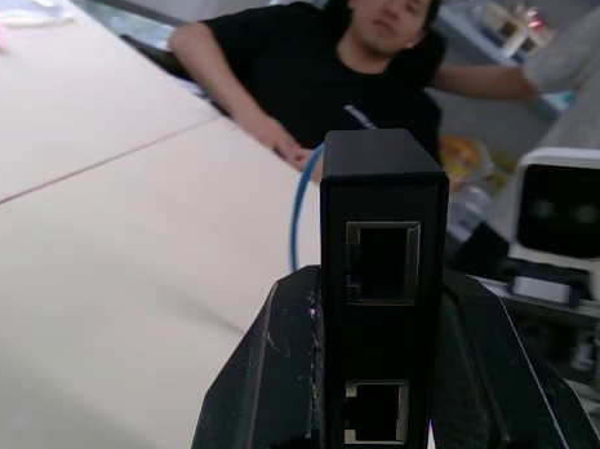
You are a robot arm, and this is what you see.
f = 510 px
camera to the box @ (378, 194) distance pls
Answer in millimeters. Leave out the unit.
80

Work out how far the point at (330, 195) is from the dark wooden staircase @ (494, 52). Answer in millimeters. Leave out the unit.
not visible

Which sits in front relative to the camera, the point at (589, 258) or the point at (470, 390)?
point at (470, 390)

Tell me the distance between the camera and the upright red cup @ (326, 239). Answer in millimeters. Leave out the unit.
not visible

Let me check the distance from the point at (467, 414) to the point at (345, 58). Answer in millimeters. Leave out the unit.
1076

